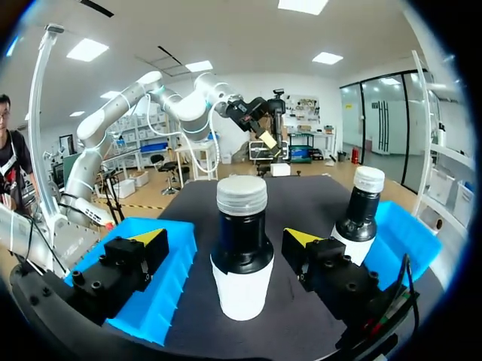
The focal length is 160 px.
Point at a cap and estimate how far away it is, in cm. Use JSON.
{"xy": [242, 197], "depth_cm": 10.9}
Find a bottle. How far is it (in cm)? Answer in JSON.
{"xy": [242, 256], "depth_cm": 11.9}
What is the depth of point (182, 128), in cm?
54.3
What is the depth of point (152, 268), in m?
0.08
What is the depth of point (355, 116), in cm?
339.1
